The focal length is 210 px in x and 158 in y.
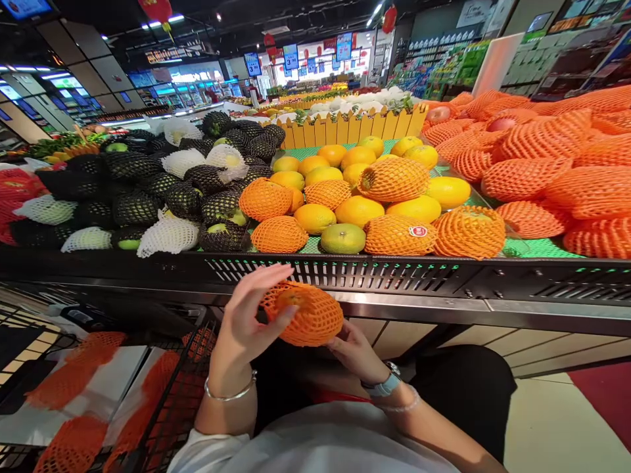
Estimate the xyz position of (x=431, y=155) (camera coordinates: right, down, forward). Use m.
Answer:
(0.258, -0.243, 0.513)

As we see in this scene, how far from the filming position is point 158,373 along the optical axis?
0.50 metres

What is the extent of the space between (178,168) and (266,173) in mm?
202

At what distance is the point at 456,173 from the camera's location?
51.4 cm

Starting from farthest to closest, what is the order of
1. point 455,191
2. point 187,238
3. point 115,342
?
point 115,342 → point 455,191 → point 187,238

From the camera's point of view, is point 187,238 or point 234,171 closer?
point 187,238

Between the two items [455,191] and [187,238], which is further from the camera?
[455,191]

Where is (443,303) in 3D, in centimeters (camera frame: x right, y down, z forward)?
(23.8, 16.7, 42.2)

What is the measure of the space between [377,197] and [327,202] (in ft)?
0.32

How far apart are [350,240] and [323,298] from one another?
4.90 inches

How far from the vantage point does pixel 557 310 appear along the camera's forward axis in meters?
0.41

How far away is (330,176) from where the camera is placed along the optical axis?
1.594 ft

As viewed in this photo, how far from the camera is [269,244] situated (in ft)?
1.10

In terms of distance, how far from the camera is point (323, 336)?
23.8cm

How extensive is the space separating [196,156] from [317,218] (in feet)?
1.20

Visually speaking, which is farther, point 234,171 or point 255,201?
point 234,171

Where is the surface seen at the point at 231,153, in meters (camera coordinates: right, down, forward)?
(-0.198, -0.260, 0.469)

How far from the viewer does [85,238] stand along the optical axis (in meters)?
0.36

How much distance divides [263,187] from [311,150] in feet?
1.15

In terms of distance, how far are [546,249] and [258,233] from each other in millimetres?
470

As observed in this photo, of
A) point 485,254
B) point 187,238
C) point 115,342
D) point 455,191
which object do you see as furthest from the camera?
point 115,342

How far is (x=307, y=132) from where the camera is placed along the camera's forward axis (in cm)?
72.1

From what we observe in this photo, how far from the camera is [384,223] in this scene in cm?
32.4
